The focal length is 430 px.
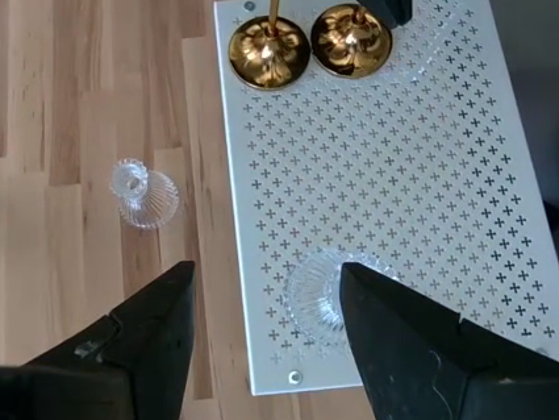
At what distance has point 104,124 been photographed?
1.626ft

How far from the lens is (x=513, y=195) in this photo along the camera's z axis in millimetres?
344

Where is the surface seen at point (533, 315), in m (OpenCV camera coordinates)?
(0.180, 0.075, 0.324)

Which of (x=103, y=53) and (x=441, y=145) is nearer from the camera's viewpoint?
(x=441, y=145)

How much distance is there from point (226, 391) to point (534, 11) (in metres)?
0.849

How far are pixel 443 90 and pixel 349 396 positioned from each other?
309 mm

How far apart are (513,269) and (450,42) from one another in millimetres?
189

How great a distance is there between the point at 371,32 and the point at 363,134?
8.3 centimetres

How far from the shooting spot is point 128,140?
49.3cm

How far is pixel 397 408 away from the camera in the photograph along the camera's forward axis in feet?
0.262

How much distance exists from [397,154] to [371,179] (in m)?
0.030

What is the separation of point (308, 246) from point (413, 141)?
11.9 centimetres

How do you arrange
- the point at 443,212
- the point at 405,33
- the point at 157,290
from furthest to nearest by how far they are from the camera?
the point at 405,33, the point at 443,212, the point at 157,290

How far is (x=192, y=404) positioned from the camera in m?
0.433

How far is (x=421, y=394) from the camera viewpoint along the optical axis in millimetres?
72

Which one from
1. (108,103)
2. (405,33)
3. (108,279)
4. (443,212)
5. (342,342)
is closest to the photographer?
(342,342)

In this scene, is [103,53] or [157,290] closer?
[157,290]

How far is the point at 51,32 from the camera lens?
0.519 m

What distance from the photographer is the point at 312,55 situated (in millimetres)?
359

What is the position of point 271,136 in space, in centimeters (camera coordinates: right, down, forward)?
(-0.7, -5.8, 34.1)

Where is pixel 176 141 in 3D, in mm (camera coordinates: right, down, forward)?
(-123, -81, 497)

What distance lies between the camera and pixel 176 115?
0.505 meters

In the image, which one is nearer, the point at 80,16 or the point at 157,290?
the point at 157,290
